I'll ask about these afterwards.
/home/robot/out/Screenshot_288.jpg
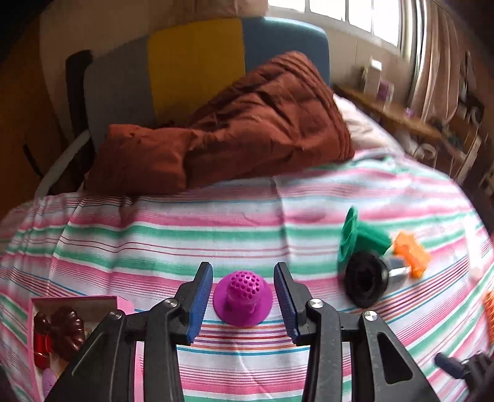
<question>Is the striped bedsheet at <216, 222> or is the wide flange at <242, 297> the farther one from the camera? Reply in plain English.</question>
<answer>Farther: the striped bedsheet</answer>
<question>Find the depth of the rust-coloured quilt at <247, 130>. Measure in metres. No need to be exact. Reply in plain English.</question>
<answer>Maybe 0.24 m.</answer>
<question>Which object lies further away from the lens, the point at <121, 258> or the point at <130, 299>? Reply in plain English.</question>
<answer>My answer is the point at <121, 258>.</answer>
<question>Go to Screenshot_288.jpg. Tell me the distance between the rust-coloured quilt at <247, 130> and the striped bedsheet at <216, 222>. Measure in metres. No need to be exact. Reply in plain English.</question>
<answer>Somewhere around 0.13 m.</answer>
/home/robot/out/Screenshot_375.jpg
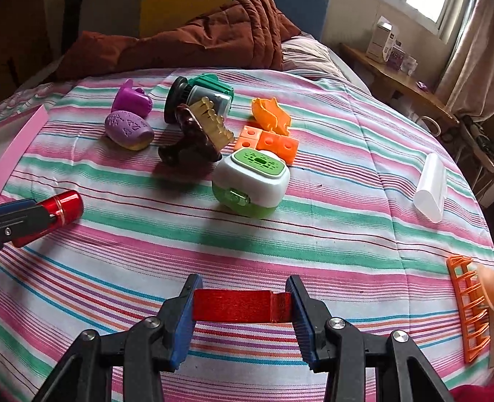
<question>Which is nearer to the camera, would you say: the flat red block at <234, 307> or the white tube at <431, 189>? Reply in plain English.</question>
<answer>Going with the flat red block.</answer>
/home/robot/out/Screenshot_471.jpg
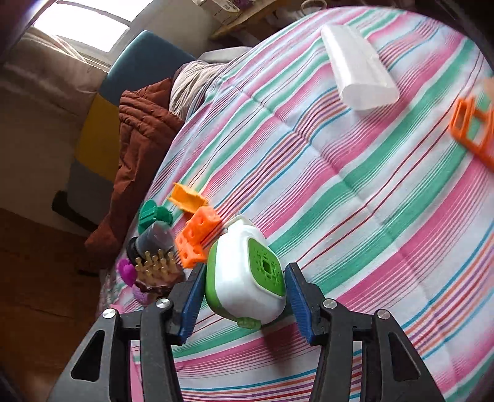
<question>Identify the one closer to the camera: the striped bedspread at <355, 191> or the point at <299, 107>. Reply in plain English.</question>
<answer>The striped bedspread at <355, 191>.</answer>
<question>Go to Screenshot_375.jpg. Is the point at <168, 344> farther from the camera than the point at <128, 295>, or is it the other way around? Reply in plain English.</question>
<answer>I think the point at <128, 295>.</answer>
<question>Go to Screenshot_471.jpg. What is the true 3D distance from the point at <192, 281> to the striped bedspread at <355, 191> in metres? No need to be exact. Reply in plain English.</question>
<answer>Straight line: 0.11 m.</answer>
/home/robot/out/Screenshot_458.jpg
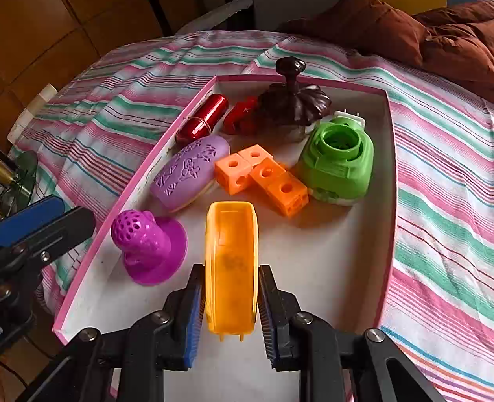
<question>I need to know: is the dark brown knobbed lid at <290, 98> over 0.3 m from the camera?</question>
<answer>no</answer>
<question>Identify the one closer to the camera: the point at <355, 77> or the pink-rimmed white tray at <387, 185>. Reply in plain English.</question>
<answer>Should be the pink-rimmed white tray at <387, 185>.</answer>
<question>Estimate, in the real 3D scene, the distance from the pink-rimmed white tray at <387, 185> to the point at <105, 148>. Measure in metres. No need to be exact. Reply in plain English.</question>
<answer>roughly 0.32 m</answer>
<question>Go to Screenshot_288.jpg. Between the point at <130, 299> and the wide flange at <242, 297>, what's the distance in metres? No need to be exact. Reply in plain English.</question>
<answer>Just about 0.12 m.</answer>
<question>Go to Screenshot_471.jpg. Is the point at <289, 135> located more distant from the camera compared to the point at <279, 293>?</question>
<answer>yes</answer>
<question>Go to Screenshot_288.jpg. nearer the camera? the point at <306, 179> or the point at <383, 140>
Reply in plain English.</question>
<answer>The point at <306, 179>, it seems.</answer>
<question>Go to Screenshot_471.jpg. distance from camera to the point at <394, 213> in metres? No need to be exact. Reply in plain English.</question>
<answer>The camera is 0.09 m from the point at <394, 213>.</answer>
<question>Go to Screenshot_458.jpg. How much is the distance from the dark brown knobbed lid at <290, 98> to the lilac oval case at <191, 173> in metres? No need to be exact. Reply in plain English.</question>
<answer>The distance is about 0.10 m.</answer>
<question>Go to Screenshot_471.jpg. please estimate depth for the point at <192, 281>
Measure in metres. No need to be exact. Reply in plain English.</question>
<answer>Around 0.09 m.</answer>
